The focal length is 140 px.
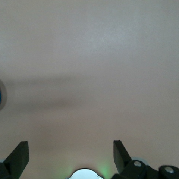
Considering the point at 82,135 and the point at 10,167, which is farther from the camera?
the point at 82,135

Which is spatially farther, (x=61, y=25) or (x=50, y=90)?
(x=50, y=90)

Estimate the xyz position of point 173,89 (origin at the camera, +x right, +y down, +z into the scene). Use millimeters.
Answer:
(350, -1, 619)

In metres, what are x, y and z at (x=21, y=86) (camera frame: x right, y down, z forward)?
(-0.287, -0.013, 0.592)

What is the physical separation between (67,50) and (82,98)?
207mm

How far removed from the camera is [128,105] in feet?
2.062

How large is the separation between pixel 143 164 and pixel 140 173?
0.011 m

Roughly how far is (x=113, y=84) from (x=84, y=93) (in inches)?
4.85

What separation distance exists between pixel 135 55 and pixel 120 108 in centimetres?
22.8

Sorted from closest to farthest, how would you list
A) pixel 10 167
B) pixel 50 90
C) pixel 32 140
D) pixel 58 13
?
pixel 10 167 → pixel 58 13 → pixel 50 90 → pixel 32 140

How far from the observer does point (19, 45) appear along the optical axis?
0.555 m

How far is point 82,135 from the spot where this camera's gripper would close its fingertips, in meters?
0.512

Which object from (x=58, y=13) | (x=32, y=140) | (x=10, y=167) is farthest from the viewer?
(x=32, y=140)

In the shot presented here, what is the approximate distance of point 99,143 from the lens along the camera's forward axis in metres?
0.664

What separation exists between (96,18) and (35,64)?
0.295m

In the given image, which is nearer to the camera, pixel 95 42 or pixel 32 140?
pixel 95 42

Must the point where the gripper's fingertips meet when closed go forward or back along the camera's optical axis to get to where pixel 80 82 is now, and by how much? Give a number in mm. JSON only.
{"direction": "forward", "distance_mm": 435}

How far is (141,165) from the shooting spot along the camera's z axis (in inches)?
4.09

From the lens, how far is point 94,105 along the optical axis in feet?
2.042

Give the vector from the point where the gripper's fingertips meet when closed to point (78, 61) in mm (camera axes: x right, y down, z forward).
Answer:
(-24, -175, 415)

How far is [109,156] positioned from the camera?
26.82 inches

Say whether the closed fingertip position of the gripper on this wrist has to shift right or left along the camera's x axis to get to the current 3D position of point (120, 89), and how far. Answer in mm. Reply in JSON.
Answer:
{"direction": "right", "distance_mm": 151}

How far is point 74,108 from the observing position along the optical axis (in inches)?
24.49

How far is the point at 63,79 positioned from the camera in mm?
593

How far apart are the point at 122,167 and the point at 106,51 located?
50.3 centimetres

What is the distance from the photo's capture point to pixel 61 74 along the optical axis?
587mm

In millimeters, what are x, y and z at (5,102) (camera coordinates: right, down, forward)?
(-366, 54, 605)
